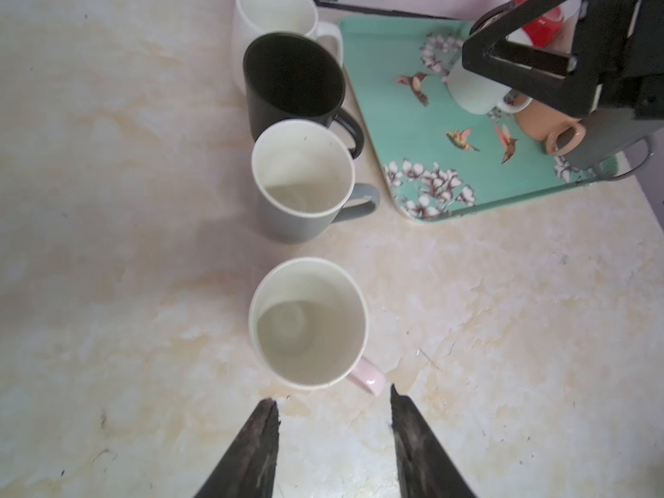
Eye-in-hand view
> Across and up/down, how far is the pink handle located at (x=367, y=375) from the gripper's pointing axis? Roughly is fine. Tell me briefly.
Go 3 cm right and 8 cm down.
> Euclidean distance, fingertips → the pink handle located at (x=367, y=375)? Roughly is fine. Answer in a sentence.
The gap from the gripper tips to the pink handle located at (x=367, y=375) is around 12 cm.
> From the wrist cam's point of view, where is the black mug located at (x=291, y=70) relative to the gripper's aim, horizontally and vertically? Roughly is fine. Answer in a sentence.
Lining the jaws up with the black mug located at (x=291, y=70) requires a translation of 4 cm left and 11 cm up.
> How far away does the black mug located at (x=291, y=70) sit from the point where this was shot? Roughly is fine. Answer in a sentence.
The camera sees the black mug located at (x=291, y=70) at a depth of 28 cm.
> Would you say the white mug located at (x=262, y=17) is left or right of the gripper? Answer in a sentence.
The white mug located at (x=262, y=17) is positioned to the gripper's left.
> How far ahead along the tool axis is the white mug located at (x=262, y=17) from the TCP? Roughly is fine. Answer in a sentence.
Ignoring sideways offset, the white mug located at (x=262, y=17) is ahead of the fingertips along the gripper's pointing direction by 31 cm.
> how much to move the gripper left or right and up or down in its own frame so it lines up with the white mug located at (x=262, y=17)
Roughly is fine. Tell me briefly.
Go 7 cm left and 15 cm up.
